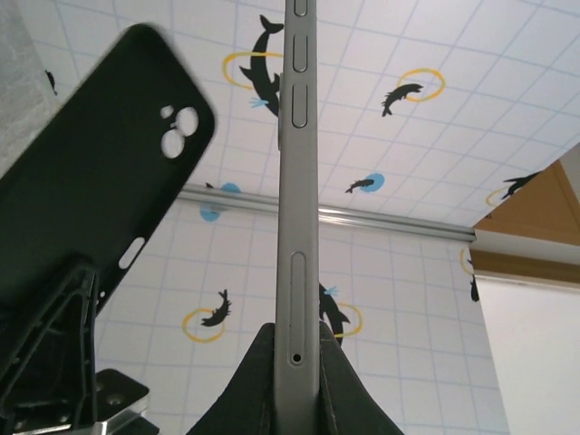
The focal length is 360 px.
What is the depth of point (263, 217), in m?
0.848
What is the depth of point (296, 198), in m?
0.075
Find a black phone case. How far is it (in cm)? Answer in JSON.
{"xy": [93, 186], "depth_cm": 16.2}
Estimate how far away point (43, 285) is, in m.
0.156
